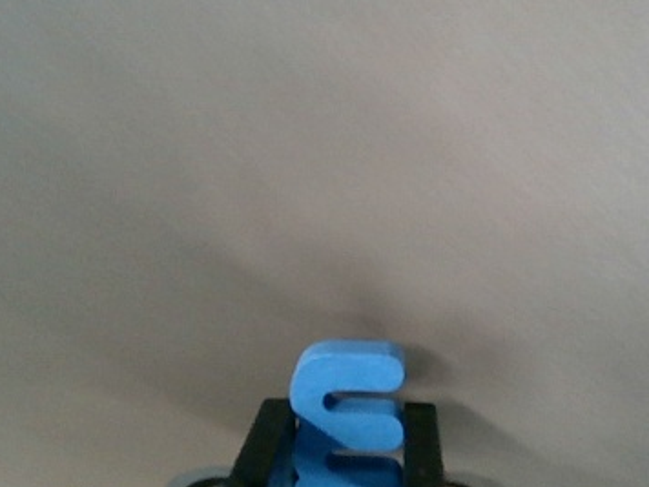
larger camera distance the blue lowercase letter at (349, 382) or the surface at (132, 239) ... the surface at (132, 239)
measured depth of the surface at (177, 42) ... 6.3 inches
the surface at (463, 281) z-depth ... 6.3 inches
